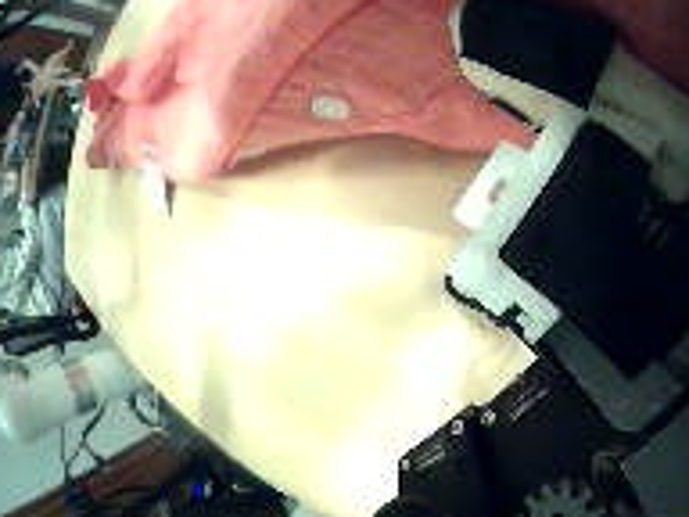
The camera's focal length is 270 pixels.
how far is it point (450, 314) to point (324, 256)
Measure in metres. A rough figure will do. Reply in plain English. -> They're about 0.10 meters apart.
how far is it point (400, 141) to point (436, 296)
Measure in metres. A rough figure will do. Reply in plain English. -> They're about 0.11 meters apart.
how far is it point (313, 159) to point (371, 490)
Measure in metres. A rough figure will do. Reply in plain English. -> They're about 0.30 meters apart.
Distance of point (256, 357) from the lens in metres? A rough figure will do. Reply in plain English. -> 0.25 meters or so.
Would point (371, 490) be more than 0.1 meters from the camera in this shot? Write 1 for yes and 0 for no. -> 1
